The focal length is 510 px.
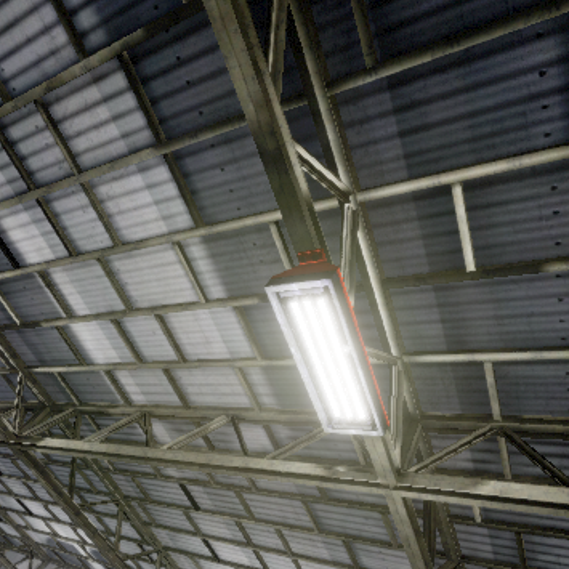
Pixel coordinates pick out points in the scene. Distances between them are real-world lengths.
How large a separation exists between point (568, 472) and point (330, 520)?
13.1 feet

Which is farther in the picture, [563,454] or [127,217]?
[127,217]

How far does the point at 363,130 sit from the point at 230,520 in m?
8.00

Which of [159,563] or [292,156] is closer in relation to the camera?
[292,156]

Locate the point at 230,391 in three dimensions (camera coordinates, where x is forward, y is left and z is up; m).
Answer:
(7.53, 0.82, -1.64)

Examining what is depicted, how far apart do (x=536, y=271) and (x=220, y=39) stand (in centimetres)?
318

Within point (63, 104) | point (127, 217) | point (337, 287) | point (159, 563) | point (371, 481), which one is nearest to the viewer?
point (337, 287)

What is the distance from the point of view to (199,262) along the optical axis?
6.45m

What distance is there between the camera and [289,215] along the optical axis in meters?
4.15

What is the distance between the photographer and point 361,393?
14.1ft

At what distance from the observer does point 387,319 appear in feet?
17.9

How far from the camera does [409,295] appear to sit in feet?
17.7

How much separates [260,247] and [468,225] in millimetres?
2247

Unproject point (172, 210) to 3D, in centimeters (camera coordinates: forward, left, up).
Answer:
(622, 131, 81)

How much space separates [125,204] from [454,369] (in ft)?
14.2

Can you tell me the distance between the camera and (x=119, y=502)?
11148 millimetres

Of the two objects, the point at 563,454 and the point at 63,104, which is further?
the point at 63,104

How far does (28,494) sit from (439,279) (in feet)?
46.6

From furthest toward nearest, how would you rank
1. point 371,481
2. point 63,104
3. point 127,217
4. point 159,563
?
point 159,563, point 127,217, point 63,104, point 371,481

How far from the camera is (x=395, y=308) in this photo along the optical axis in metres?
5.56

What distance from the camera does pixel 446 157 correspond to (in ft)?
15.1

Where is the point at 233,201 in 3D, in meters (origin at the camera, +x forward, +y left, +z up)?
(5.78, 0.56, 0.85)

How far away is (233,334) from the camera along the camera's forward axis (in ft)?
22.5
